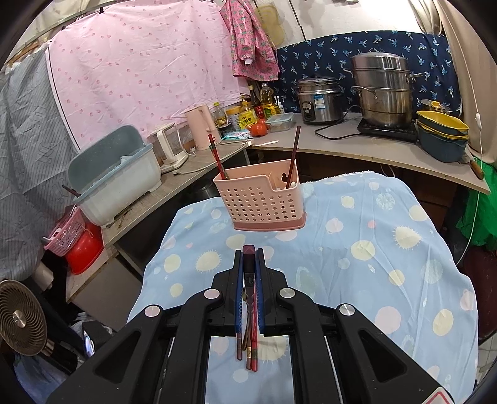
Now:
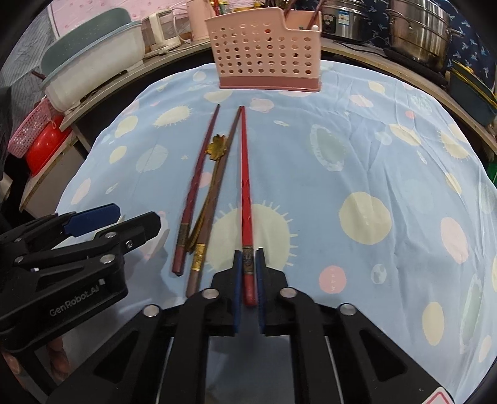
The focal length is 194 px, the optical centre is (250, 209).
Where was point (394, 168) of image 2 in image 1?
[346, 288]
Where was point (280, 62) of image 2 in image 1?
[274, 213]
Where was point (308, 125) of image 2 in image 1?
[295, 269]
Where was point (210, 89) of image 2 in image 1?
[228, 231]
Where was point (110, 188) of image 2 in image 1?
hidden
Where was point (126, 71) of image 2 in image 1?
[149, 193]
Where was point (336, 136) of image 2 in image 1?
[311, 274]
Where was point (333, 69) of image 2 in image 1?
[314, 193]
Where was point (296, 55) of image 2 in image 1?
[283, 207]
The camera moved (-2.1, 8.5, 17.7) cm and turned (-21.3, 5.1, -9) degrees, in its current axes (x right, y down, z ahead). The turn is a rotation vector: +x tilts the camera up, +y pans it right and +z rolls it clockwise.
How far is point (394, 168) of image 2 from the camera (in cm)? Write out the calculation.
Same point in image 1: (346, 288)
Lens distortion: too large to triangulate
Depth by eye ≈ 15.3 cm
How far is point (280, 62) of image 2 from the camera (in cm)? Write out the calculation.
Same point in image 1: (274, 213)
Lens distortion: too large to triangulate
Depth by eye ≈ 23.3 cm
